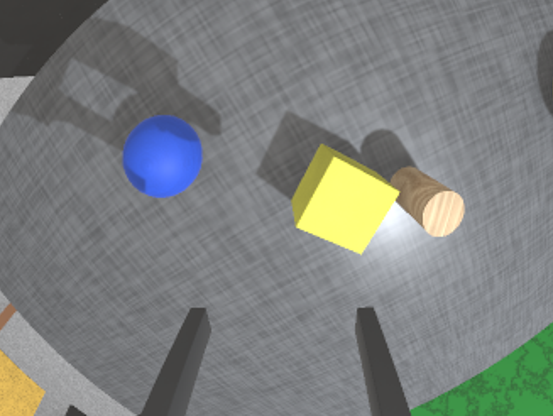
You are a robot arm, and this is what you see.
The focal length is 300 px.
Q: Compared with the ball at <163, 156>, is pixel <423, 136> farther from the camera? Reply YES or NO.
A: YES
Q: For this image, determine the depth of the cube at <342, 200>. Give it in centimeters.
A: Maybe 18.4 centimeters.
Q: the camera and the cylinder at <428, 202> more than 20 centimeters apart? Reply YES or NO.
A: NO
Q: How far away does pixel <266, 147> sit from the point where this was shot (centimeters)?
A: Roughly 22.3 centimeters from the viewpoint.
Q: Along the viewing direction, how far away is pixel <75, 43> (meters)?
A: About 0.184 meters.
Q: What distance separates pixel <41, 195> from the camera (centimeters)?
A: 23.1 centimeters.
